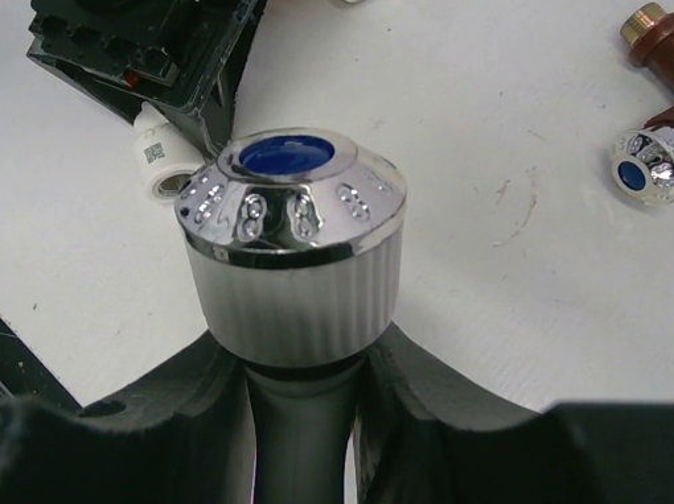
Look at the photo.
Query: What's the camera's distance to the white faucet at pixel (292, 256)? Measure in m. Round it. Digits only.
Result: 0.07
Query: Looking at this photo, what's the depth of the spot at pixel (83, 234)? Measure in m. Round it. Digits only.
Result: 0.31
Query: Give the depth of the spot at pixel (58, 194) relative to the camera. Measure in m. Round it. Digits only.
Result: 0.32
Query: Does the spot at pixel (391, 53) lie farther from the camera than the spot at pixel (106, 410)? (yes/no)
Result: yes
